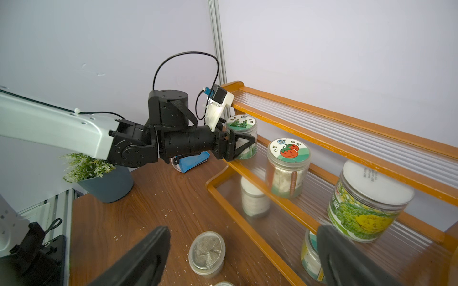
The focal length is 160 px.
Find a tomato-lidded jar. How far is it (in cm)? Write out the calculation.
Pixel: (287, 169)
Edges: (267, 166), (307, 170)
Size in the image = sqrt((307 - 267)^2 + (170 - 166)^2) = 40 px
True size: about 7.7 cm
Depth = focal length * true size / size in the image = 160 * 7.7 / 40 = 30.8 cm
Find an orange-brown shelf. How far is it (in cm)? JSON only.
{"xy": [346, 121], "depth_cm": 27.9}
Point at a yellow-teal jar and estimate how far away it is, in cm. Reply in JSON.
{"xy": [309, 255], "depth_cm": 31.2}
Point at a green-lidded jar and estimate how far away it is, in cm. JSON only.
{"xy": [242, 123], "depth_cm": 41.6}
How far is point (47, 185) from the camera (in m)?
0.587
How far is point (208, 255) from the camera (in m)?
0.354
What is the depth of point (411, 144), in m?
0.227
